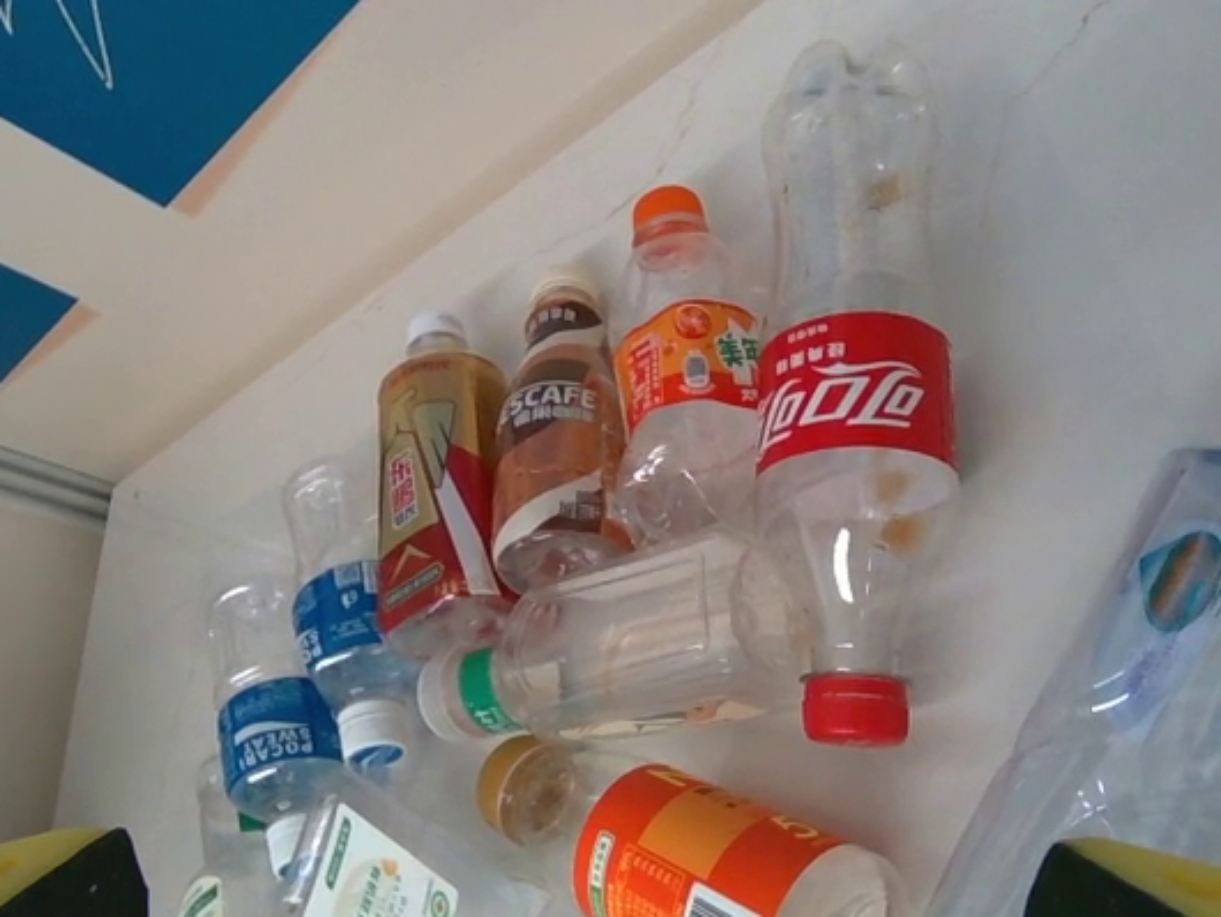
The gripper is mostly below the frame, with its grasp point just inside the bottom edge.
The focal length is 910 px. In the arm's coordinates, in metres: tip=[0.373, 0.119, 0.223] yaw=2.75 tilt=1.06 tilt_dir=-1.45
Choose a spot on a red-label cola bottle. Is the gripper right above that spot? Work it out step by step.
Red-label cola bottle: pixel (853, 436)
Spot straight below the gripper: (1097, 913)
Offset right in the picture ≈ -0.026 m
Offset up in the picture ≈ 0.129 m
Picture right, in the arm's axes = (cos(yaw), sin(yaw)) = (cos(2.75), sin(2.75)) = (-0.924, 0.382)
Picture up, in the arm's axes = (-sin(yaw), cos(yaw)) = (-0.382, -0.924)
Move = offset right * picture right + offset up * picture up = -0.026 * (-0.924, 0.382) + 0.129 * (-0.382, -0.924) = (-0.025, -0.129) m
Target = tip + move = (0.373, 0.119) + (-0.025, -0.129) = (0.348, -0.010) m
Length of the move = sqrt((-0.025)^2 + (-0.129)^2) = 0.131 m
Lined up (within 0.02 m)? 0.131 >= 0.02, so no
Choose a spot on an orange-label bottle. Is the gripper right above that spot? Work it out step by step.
Orange-label bottle: pixel (738, 888)
Spot straight below the gripper: (1097, 913)
Offset right in the picture ≈ -0.074 m
Offset up in the picture ≈ 0.006 m
Picture right, in the arm's axes = (cos(yaw), sin(yaw)) = (cos(2.75), sin(2.75)) = (-0.924, 0.382)
Picture up, in the arm's axes = (-sin(yaw), cos(yaw)) = (-0.382, -0.924)
Move = offset right * picture right + offset up * picture up = -0.074 * (-0.924, 0.382) + 0.006 * (-0.382, -0.924) = (0.066, -0.034) m
Target = tip + move = (0.373, 0.119) + (0.066, -0.034) = (0.439, 0.085) m
Length of the move = sqrt(0.066^2 + (-0.034)^2) = 0.074 m
Lined up (within 0.02 m)? 0.074 >= 0.02, so no
